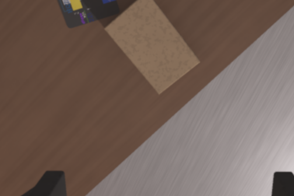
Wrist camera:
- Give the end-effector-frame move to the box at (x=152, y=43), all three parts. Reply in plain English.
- You'd move 1.6 cm left, 2.2 cm up and 25.3 cm forward.
